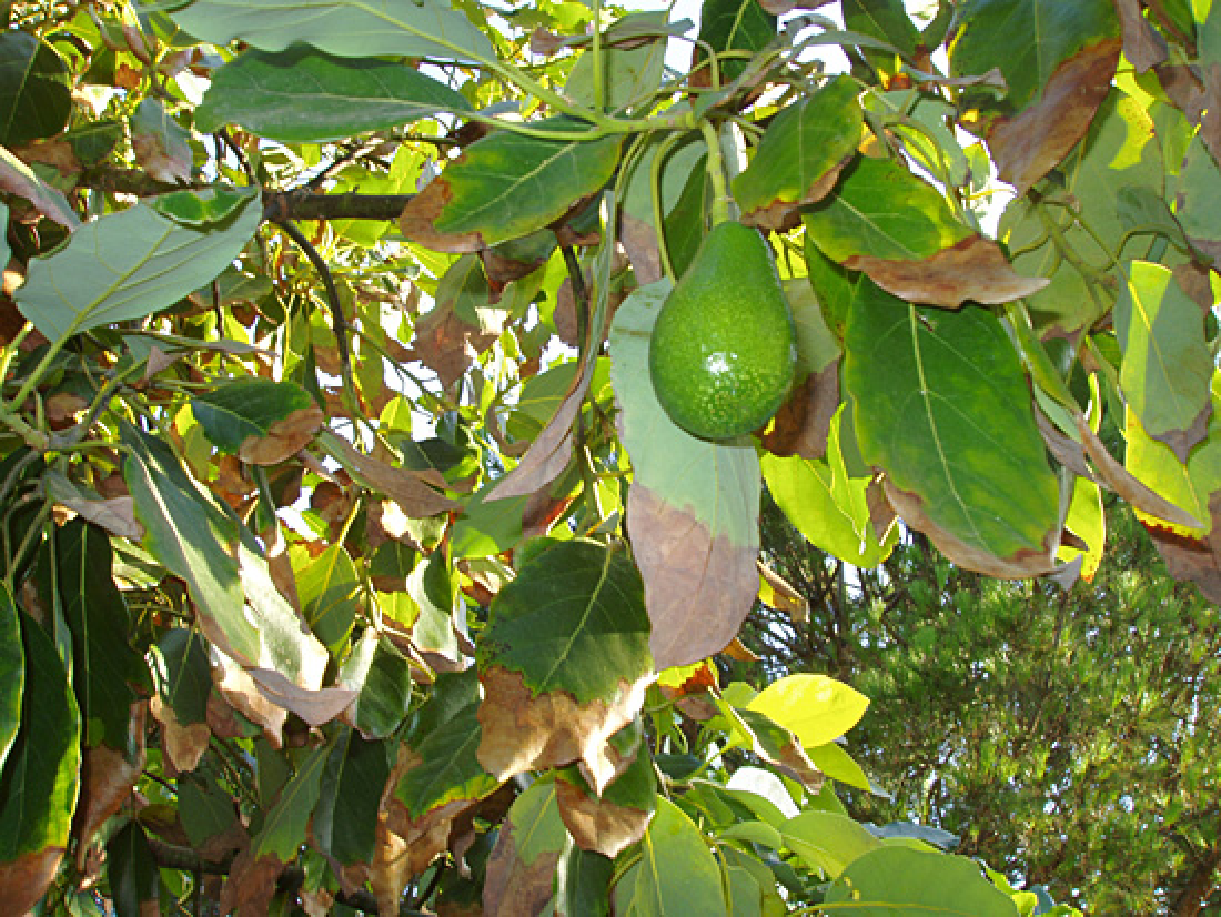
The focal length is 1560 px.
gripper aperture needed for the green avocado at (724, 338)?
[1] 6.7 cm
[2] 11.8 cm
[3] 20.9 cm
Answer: [1]
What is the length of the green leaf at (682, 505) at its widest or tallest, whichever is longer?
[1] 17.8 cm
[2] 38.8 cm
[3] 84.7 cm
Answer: [1]
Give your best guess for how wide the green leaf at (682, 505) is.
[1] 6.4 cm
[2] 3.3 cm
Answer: [1]
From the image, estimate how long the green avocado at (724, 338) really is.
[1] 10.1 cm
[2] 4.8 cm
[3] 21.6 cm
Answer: [1]
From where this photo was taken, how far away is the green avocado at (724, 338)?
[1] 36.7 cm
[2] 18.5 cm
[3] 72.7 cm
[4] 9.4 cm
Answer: [3]
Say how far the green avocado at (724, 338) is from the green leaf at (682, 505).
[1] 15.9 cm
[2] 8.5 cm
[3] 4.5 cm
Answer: [2]
